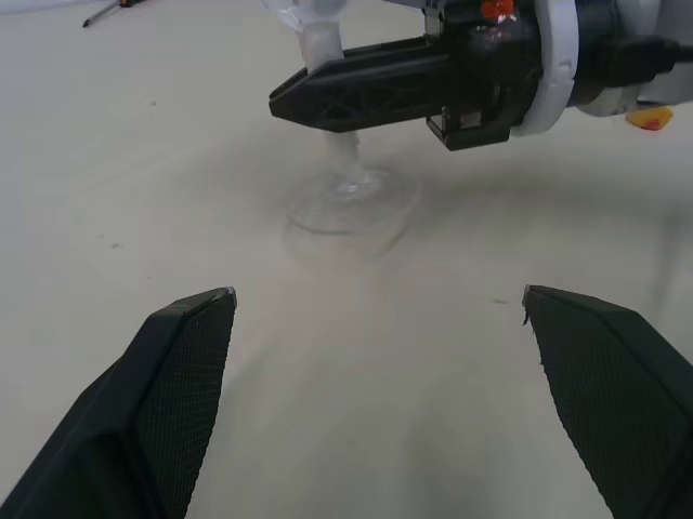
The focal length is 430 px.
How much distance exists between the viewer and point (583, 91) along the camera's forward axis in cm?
16.7

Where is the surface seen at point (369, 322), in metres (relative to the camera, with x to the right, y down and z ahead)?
(0.011, 0.025, 0.187)

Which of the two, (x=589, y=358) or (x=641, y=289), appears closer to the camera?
(x=589, y=358)

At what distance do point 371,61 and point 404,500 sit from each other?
0.504 feet

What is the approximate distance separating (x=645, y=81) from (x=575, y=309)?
127mm

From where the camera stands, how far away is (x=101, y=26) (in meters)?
0.474

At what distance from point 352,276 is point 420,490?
0.100 metres

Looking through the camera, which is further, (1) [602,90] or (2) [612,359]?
(1) [602,90]

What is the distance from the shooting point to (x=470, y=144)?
7.12 inches

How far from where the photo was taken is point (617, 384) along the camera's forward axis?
0.069 meters

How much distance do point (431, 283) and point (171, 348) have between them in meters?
0.154

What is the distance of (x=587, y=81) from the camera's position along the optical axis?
0.162 meters

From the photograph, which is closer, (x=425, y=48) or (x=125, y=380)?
(x=125, y=380)

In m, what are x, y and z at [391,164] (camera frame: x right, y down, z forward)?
(0.030, -0.065, 0.278)

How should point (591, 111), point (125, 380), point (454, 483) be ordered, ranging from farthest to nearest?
1. point (591, 111)
2. point (454, 483)
3. point (125, 380)

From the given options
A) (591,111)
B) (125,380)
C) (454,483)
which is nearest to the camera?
(125,380)

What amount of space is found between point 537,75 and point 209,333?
0.147m

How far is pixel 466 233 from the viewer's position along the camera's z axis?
234mm

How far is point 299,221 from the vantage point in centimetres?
23.4

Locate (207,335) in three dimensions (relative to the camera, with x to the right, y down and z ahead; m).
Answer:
(-0.027, 0.014, 0.084)

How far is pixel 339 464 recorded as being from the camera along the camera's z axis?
0.464 ft

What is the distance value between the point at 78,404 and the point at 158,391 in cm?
1.1

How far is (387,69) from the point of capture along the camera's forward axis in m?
0.157
